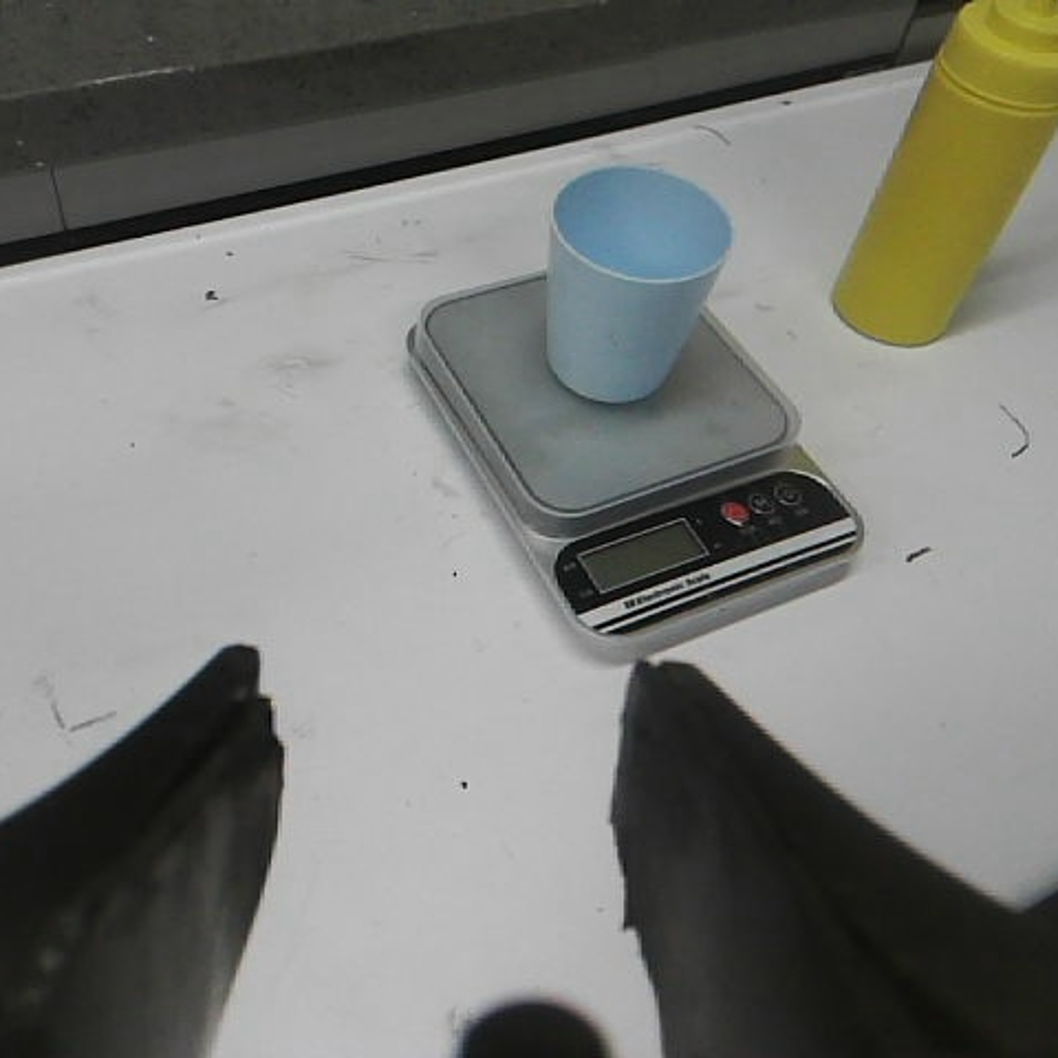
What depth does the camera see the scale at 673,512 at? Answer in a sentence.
From the viewpoint of this photo, the scale at 673,512 is 47.3 cm away.
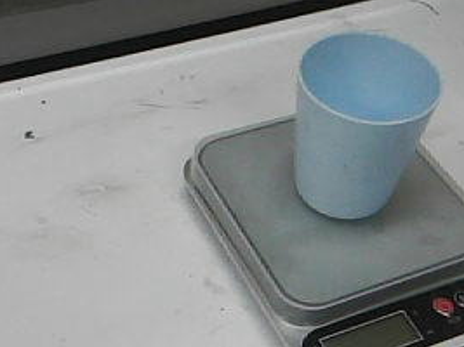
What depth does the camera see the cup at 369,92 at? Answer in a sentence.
From the viewpoint of this photo, the cup at 369,92 is 47.6 cm away.
